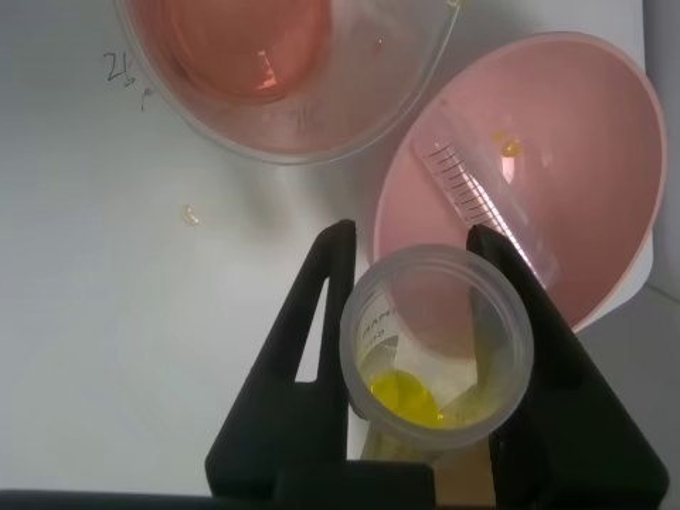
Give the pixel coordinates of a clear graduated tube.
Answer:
[480, 206]

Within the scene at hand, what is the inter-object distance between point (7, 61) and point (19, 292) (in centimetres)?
9.7

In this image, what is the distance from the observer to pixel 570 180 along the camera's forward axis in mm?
242

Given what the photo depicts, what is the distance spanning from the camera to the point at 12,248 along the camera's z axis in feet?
0.678

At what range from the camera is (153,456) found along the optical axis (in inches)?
10.69

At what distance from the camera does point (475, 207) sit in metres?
0.257

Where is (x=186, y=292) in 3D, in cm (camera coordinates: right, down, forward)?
(-7.7, 1.9, 23.8)

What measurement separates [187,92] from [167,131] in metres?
0.019

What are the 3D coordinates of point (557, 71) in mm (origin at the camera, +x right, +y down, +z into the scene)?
(94, -80, 193)

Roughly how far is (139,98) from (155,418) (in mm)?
170

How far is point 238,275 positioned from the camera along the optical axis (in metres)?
0.243

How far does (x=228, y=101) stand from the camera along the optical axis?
0.207 m

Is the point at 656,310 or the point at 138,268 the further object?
the point at 656,310

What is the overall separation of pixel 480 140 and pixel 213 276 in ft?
0.518

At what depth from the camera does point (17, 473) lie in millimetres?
250

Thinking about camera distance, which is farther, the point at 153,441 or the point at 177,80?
the point at 153,441

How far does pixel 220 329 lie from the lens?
25.2cm

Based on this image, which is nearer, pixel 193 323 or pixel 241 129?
pixel 241 129
